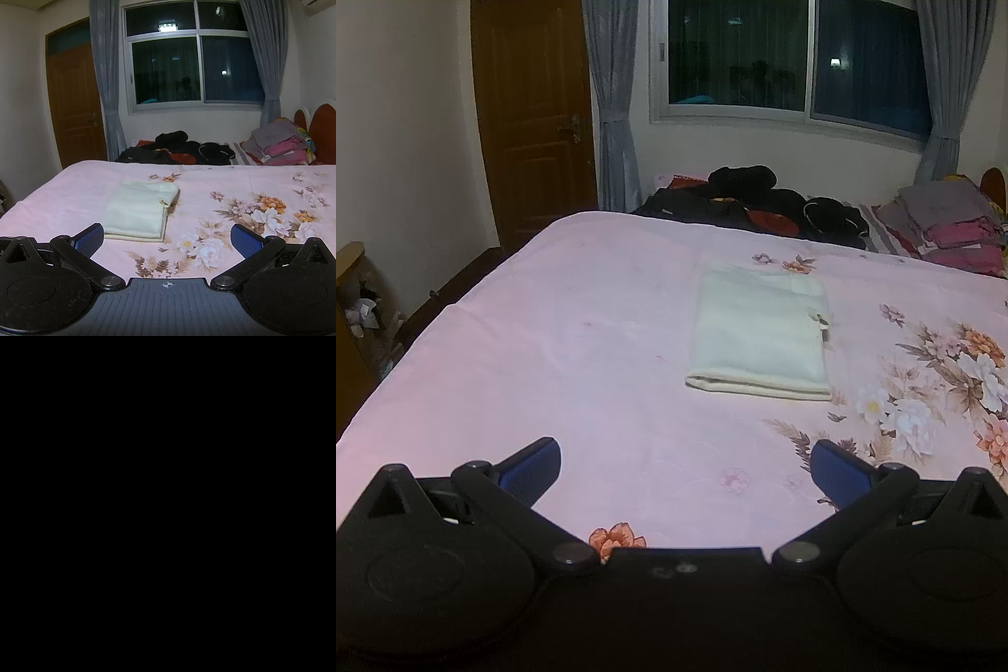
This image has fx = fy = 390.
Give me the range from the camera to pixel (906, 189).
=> 5.6 feet
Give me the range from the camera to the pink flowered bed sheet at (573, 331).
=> 1.8 feet
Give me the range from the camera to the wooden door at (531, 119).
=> 6.6 feet
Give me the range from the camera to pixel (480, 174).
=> 7.5 feet
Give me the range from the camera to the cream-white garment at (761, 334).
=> 1.7 feet
